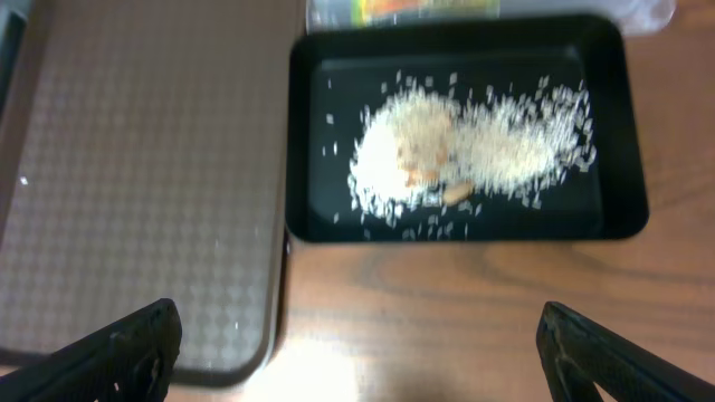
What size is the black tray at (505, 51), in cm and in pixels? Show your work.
Actual span ≈ 27.4 cm
Opposite edges: (290, 130), (635, 127)
Span in the image = √((635 − 290)² + (130 − 127)²) = 345 px
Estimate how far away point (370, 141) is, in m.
0.327
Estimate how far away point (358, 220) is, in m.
0.318
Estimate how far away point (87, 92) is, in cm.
36.9
